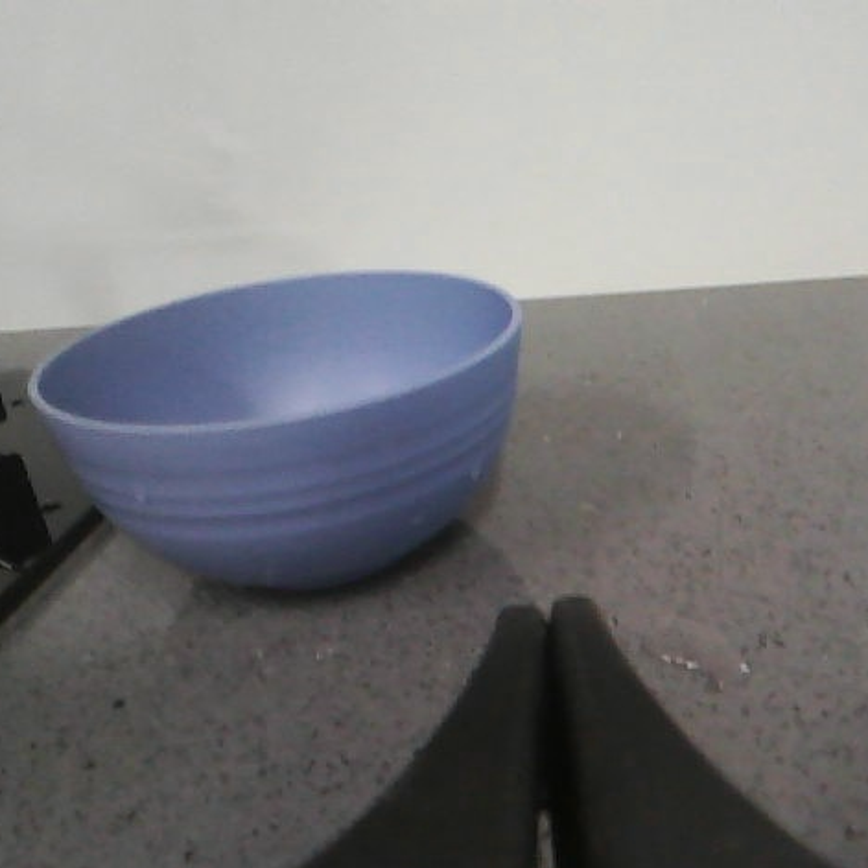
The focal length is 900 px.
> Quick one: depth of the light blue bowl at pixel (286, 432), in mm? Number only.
223
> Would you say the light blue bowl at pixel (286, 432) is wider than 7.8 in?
No.
